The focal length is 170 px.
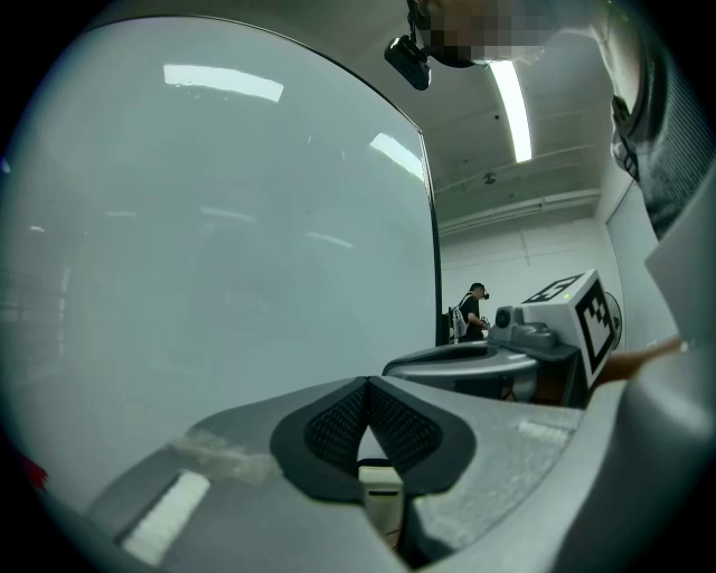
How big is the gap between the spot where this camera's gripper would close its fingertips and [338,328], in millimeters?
73

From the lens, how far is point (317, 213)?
6.57 inches

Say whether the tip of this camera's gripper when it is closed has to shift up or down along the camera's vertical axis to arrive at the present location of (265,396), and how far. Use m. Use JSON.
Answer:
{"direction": "down", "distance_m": 0.044}

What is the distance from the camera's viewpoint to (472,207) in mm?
2514

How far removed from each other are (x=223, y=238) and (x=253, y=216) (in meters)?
0.033

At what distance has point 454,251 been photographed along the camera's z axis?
299.3 cm

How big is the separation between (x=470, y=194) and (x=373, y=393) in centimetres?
351.0

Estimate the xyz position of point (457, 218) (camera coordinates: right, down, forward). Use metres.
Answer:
(1.791, -1.288, 2.762)

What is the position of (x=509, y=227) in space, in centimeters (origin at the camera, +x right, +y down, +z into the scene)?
(259.1, -105.1, 228.2)

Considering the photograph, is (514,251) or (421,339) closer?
(421,339)

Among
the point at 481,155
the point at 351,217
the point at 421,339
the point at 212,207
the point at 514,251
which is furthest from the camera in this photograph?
the point at 514,251

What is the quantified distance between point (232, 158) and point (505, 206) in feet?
11.512

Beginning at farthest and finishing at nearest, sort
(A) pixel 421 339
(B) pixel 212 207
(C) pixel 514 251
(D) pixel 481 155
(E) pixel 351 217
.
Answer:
1. (C) pixel 514 251
2. (D) pixel 481 155
3. (A) pixel 421 339
4. (E) pixel 351 217
5. (B) pixel 212 207

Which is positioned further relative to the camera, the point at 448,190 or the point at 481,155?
the point at 448,190

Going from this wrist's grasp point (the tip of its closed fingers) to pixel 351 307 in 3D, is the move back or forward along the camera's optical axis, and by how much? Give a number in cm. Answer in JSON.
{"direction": "forward", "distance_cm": 7.6}

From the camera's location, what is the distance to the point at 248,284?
0.412 ft

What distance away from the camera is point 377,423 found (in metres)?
0.085

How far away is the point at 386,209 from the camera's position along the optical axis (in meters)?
0.230

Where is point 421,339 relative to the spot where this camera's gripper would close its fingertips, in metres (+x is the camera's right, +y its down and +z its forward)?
(0.089, 0.029, 0.146)

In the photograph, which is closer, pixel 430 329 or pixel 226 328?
pixel 226 328

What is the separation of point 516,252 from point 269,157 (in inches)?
134.06

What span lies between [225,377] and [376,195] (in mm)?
269

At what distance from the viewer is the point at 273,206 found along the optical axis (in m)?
0.140

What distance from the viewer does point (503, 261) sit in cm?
234.1

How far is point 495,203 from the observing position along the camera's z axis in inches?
89.56

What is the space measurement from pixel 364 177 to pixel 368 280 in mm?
145

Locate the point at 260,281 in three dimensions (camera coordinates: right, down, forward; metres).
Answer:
(-0.085, -0.006, 0.131)
